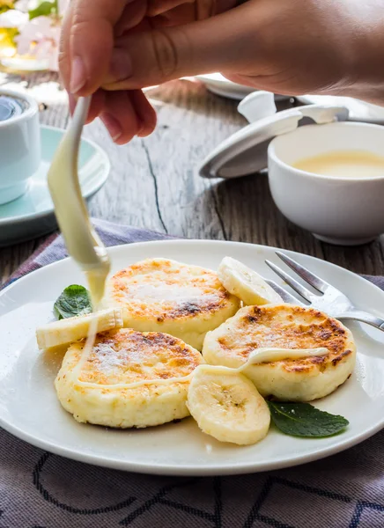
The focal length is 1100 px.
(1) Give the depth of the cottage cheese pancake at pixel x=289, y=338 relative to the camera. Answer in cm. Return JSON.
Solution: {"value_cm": 52.1}
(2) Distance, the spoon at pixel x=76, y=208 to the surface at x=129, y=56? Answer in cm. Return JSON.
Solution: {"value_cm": 10.0}
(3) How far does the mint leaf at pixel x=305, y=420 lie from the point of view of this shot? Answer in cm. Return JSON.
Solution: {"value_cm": 48.0}
